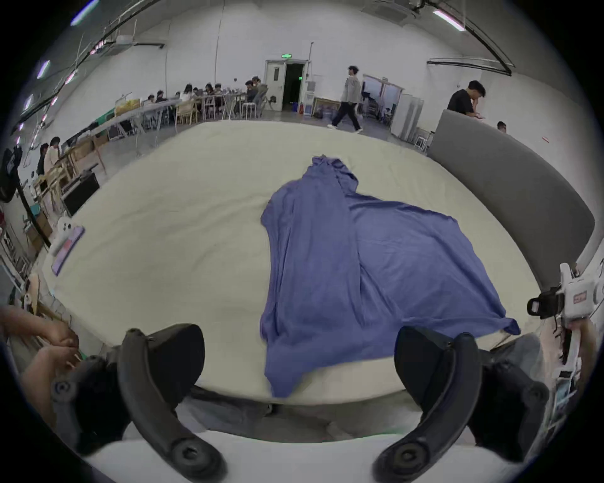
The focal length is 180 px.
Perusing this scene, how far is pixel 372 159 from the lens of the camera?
2.372ft

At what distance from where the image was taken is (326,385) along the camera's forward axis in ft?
0.566

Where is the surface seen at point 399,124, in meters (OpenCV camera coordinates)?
(3.697, -4.489, 5.167)

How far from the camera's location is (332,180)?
1.476 feet

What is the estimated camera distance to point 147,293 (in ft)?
0.659

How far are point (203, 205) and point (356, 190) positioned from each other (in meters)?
0.395

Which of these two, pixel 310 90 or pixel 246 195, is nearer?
pixel 246 195

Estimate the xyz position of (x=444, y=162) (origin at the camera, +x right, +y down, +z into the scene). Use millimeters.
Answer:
(1146, -648, 1052)

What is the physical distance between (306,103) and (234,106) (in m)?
2.726

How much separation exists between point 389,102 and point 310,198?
28.942 feet

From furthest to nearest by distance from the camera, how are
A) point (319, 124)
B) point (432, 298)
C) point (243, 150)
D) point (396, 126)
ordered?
point (396, 126) > point (319, 124) > point (243, 150) > point (432, 298)

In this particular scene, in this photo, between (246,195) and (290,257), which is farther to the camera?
(246,195)

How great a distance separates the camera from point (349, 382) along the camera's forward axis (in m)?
0.175

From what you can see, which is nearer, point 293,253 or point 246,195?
point 293,253

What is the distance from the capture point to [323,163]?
506 millimetres

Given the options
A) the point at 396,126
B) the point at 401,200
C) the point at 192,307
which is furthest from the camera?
the point at 396,126

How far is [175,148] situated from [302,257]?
85.0 cm

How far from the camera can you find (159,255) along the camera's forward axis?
250 mm

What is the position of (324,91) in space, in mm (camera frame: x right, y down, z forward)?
(836, -5590, 5068)

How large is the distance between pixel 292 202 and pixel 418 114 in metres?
7.416

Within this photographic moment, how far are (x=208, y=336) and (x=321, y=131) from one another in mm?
1188

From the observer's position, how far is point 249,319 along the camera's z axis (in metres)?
0.211

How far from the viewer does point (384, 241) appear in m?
0.341
